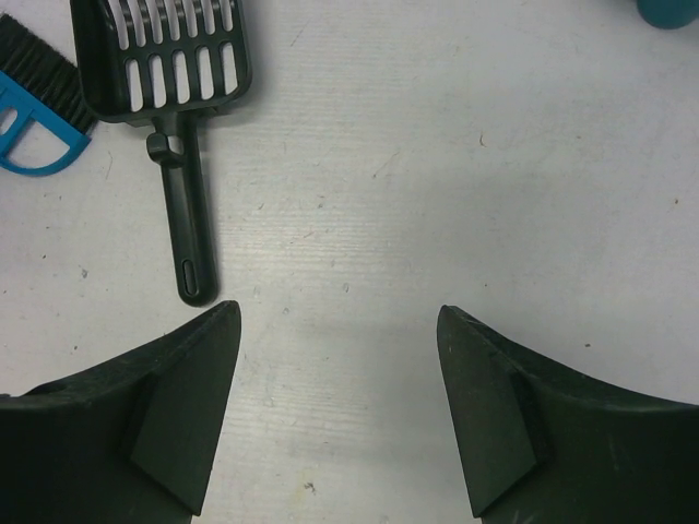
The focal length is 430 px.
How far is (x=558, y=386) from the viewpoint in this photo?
0.078 metres

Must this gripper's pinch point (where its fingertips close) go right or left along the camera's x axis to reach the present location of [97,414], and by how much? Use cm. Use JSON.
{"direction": "left", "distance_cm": 3.5}

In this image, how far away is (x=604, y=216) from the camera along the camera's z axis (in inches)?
9.41

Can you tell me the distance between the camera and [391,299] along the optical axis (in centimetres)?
24.7

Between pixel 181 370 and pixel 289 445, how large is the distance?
6.69 inches

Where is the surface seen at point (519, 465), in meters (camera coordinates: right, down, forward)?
(0.033, 0.039, 0.082)

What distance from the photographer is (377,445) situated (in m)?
0.242

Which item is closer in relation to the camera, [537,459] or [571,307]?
[537,459]

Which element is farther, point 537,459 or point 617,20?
point 617,20

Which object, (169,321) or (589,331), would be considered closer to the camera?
(589,331)

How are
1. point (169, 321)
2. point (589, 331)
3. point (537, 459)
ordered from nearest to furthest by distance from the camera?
point (537, 459) → point (589, 331) → point (169, 321)

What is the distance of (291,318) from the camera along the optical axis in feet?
0.828

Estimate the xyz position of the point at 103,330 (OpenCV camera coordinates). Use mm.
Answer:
(-151, 43, 263)

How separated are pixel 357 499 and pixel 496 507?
0.170 metres

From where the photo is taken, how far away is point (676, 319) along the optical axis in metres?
0.231

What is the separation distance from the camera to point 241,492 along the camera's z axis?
0.247 meters

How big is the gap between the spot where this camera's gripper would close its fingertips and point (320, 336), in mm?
105

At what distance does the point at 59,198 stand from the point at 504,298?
282mm

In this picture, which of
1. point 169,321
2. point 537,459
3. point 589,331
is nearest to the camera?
point 537,459

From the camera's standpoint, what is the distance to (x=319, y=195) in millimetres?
256

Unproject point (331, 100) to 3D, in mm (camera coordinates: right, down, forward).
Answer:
(-10, -97, 260)

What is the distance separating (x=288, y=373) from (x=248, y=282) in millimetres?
59

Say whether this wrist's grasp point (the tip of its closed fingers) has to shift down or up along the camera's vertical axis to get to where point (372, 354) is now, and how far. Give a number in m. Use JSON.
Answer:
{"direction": "down", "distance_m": 0.035}

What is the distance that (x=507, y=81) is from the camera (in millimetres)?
250

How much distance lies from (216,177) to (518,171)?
0.179m

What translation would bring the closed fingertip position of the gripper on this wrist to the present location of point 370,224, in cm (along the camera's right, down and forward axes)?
(1.7, -4.0, 10.3)
